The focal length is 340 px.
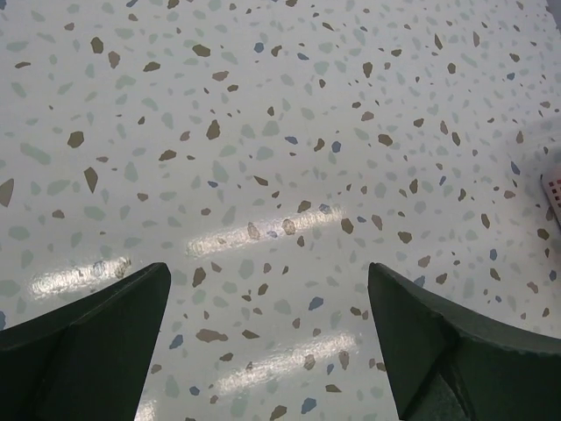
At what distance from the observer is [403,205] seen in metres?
0.428

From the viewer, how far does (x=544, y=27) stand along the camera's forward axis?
22.47 inches

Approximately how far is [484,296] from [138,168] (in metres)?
0.440

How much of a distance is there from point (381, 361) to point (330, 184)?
8.21 inches

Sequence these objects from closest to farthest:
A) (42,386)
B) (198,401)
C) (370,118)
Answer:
(42,386) < (198,401) < (370,118)

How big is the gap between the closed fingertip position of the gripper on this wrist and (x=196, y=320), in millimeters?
224

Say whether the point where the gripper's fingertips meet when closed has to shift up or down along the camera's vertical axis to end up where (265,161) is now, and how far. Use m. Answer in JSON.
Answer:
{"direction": "up", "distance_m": 0.083}

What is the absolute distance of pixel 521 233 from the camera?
466 mm

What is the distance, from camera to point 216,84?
39.8 centimetres

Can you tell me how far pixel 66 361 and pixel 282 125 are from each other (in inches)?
14.26

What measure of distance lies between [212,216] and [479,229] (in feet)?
1.133

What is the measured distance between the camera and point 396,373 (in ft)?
0.367

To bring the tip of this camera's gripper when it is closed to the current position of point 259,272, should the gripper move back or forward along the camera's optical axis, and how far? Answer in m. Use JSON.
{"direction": "forward", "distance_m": 0.217}

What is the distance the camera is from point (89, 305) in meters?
0.093

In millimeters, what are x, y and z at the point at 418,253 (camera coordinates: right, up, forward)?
(163, -49, 419)

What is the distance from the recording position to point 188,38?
15.81 inches

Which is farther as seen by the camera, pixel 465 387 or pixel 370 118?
pixel 370 118

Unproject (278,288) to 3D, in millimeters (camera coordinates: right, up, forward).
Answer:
(-8, -80, 367)

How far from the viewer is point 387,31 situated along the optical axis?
1.580 ft

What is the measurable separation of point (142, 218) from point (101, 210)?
0.040 m

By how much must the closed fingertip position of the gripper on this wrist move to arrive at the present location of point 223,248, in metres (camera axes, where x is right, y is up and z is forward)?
(-0.057, -0.013, 0.213)

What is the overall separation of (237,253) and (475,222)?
12.50 inches

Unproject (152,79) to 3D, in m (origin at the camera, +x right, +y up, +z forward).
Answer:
(-0.150, 0.150, 0.380)

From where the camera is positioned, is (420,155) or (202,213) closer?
(202,213)

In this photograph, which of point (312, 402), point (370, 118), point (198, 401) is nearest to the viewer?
point (198, 401)

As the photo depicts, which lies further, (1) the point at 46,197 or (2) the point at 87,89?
(2) the point at 87,89

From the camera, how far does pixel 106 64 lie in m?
0.371
